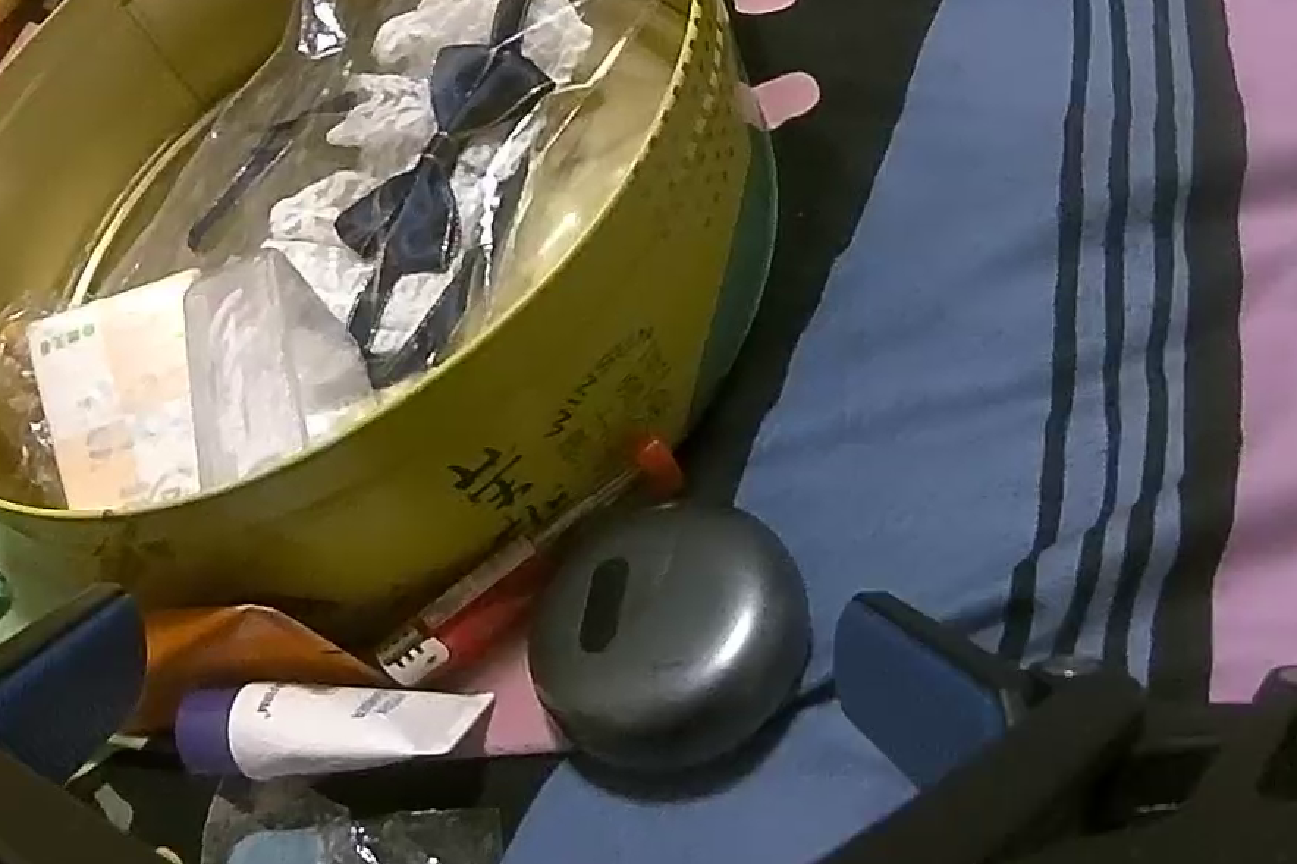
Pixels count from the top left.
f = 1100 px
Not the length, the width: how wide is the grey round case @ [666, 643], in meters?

0.061 m

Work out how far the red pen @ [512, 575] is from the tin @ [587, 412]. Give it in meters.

0.043 m

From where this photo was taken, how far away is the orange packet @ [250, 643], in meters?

0.239 m

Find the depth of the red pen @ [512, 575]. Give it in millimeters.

248 mm

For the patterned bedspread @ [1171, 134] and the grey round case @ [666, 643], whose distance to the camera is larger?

the patterned bedspread

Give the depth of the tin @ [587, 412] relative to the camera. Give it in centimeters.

23.9 cm

